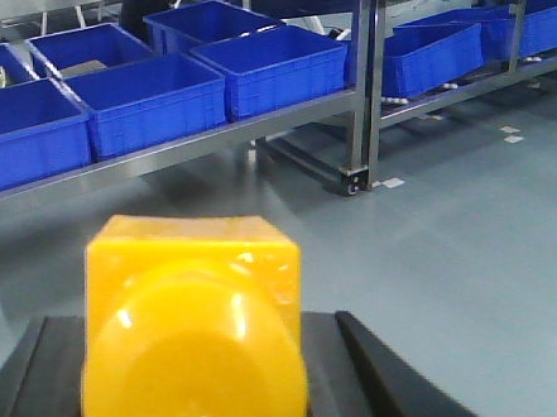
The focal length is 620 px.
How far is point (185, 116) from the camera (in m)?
1.811
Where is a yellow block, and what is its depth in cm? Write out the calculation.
Location: (195, 397)
Endpoints: (85, 366), (303, 366)
Span in pixels = 303 - 85 = 218 px
True span ≈ 2.9 cm
Distance = focal length × true span / span in pixels = 620 × 2.9 / 218 = 8.2 cm
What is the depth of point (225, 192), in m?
2.330
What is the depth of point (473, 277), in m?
1.764
